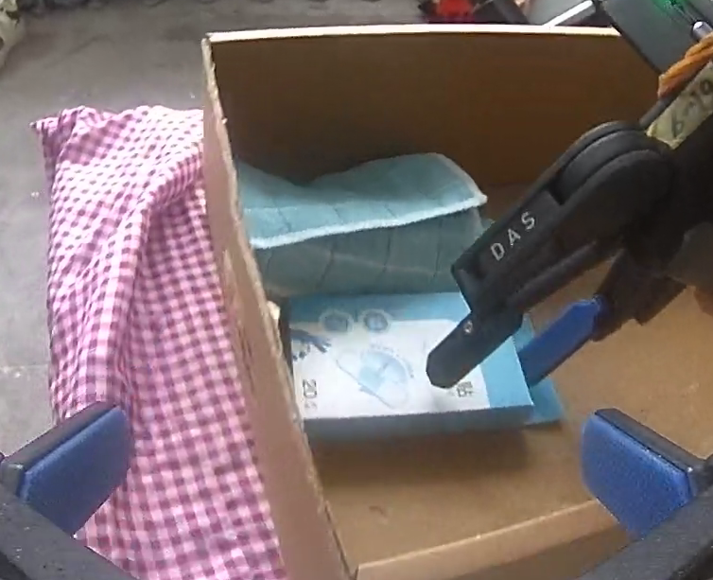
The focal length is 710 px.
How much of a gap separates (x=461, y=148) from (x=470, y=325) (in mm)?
172

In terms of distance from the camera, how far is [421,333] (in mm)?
322

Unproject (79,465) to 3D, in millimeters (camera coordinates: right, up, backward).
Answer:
(-46, -30, -111)

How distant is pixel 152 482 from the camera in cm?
28.1

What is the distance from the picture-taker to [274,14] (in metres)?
1.586

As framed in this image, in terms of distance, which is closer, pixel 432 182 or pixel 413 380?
pixel 413 380

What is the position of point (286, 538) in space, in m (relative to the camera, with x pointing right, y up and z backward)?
(-0.025, -0.087, -0.238)

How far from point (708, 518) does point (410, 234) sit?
270 mm

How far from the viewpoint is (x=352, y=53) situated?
13.73 inches

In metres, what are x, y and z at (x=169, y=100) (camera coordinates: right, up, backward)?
(-0.356, 0.357, -1.290)

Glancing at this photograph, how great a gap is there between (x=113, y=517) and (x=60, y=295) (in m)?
0.140

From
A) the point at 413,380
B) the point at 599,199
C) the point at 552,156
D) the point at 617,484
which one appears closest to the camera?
the point at 617,484

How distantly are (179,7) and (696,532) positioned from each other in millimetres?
1724

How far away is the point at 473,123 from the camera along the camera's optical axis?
0.401 meters

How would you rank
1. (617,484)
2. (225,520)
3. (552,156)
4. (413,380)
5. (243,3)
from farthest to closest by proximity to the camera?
(243,3), (552,156), (413,380), (225,520), (617,484)

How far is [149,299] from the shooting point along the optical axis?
351 mm

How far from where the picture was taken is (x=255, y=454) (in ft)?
0.953

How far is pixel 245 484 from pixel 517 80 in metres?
0.265

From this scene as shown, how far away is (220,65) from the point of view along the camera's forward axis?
1.091 ft

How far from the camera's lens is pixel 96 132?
42.9 centimetres

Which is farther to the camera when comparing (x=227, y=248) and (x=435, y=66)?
(x=435, y=66)

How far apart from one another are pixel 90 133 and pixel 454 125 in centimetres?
22.9

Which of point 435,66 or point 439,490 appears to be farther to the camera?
point 435,66
